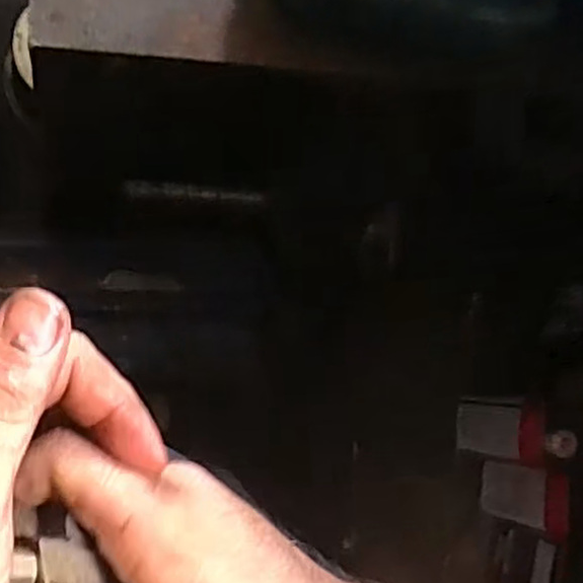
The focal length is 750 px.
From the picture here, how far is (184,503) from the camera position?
215 mm

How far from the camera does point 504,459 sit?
1.326m

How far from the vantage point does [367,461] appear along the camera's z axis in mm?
1401

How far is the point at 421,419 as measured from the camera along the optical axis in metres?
1.405

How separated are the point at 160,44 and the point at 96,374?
0.376m

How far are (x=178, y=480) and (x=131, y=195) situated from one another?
89.6 centimetres

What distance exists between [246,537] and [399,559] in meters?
1.279

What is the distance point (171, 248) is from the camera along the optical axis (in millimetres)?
1130

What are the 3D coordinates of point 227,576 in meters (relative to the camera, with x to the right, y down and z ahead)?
(-0.019, 0.081, 0.207)

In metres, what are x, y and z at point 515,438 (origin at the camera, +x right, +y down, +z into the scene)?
(0.359, 0.247, 1.293)

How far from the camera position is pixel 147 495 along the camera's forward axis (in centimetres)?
21.3

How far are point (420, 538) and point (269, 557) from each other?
50.02 inches

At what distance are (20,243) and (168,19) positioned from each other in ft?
1.935

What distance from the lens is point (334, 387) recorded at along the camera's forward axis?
1390 millimetres

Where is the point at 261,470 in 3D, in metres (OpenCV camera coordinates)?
(-0.059, 0.321, 1.319)

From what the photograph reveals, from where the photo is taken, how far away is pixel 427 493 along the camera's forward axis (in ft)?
4.647

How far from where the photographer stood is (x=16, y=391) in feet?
0.577
